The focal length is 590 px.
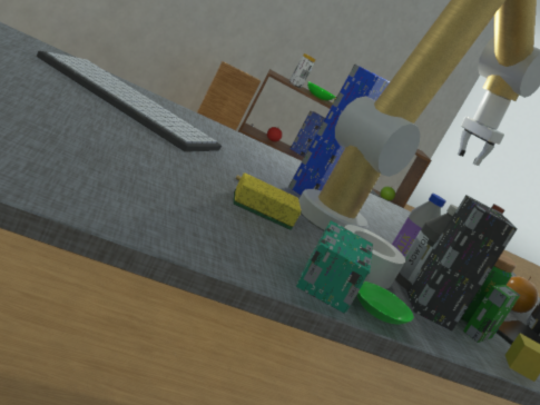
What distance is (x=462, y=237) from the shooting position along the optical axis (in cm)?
84.1

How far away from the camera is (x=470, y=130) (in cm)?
128.1

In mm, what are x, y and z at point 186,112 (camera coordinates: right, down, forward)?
(-185, -201, 1345)

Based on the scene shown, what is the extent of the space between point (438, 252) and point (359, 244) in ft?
0.52

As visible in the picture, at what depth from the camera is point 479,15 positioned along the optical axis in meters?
0.97

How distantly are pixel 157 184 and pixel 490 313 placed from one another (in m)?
0.54

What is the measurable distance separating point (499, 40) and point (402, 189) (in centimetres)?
165.2

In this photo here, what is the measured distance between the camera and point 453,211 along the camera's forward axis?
0.94m

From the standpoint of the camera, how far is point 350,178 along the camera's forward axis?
1029 mm

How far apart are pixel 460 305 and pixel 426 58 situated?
0.42 meters

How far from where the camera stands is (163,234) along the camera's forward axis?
0.72 metres

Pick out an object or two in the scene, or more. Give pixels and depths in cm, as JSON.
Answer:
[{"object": "cube", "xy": [527, 357], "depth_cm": 84.8}, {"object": "box", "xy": [337, 267], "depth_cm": 74.4}, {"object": "sponge", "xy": [266, 201], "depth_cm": 93.6}]

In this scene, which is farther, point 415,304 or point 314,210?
point 314,210

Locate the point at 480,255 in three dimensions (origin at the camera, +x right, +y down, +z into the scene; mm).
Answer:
(311, 79, 846)

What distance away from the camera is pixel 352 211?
105.1 centimetres

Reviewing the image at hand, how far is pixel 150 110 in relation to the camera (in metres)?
1.14
